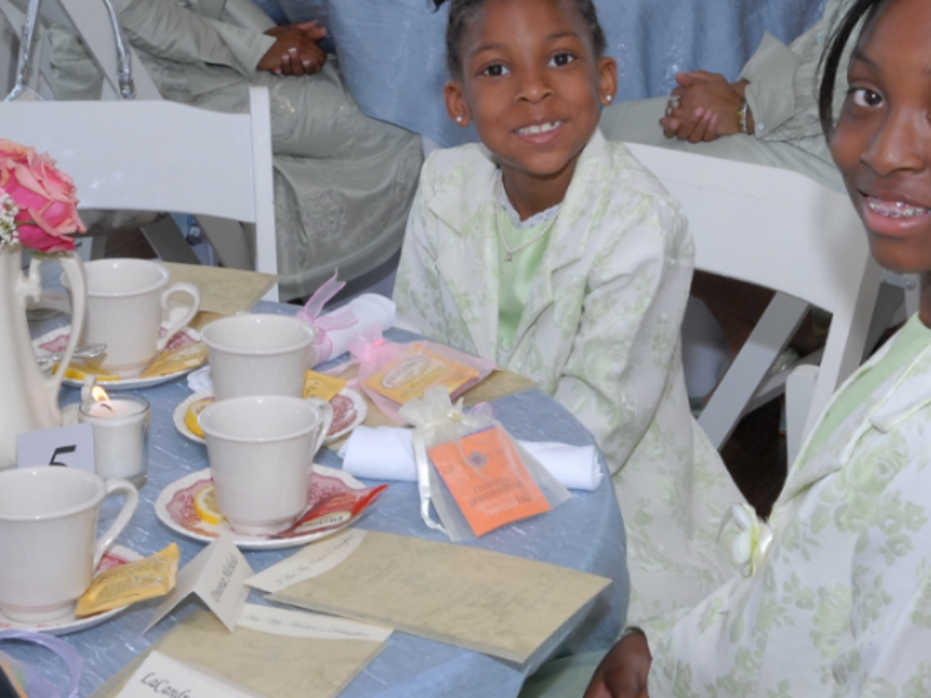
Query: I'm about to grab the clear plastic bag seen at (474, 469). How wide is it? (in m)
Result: About 0.08 metres.
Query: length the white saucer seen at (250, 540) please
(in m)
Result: About 0.13 metres.
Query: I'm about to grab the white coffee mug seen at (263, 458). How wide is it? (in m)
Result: About 0.09 metres.
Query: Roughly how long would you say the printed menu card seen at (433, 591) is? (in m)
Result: About 0.21 metres.
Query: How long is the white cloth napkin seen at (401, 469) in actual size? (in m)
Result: About 0.18 metres.
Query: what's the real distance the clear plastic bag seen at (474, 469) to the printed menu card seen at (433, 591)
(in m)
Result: About 0.13 metres.
